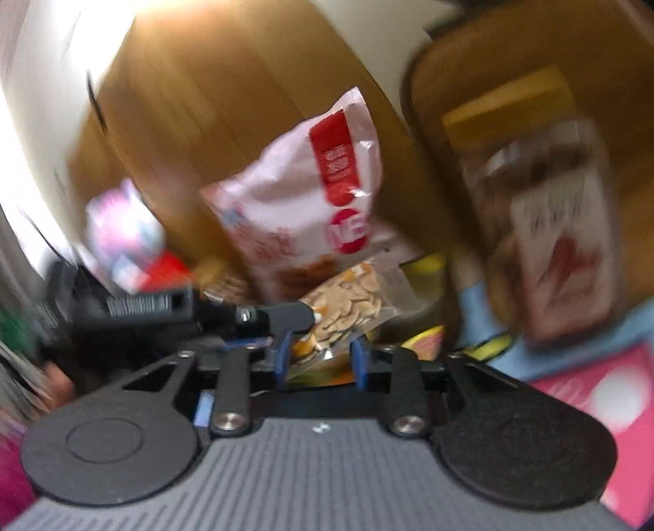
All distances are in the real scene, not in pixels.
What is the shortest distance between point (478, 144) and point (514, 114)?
0.093 feet

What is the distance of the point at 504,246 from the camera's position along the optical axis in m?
0.158

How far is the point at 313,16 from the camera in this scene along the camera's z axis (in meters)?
0.248

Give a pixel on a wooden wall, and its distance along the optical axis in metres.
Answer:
(229,102), 0.331 metres

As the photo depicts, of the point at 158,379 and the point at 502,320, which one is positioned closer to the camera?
the point at 158,379

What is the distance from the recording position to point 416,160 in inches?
11.85

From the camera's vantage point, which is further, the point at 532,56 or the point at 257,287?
the point at 257,287

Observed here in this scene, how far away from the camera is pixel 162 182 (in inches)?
17.57

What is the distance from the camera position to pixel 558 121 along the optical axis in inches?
4.39

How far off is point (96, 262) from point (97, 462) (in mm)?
576

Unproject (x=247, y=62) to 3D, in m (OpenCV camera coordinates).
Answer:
(-0.085, -0.236, 0.294)

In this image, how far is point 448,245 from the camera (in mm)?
335

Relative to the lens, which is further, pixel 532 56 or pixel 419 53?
pixel 419 53

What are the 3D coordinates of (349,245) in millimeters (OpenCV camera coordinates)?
(29, -17, 296)

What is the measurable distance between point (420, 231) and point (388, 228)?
0.052 meters

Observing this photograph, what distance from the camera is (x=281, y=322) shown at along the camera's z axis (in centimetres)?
17.0

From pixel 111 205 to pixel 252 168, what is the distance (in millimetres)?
289

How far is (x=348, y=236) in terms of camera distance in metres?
0.295
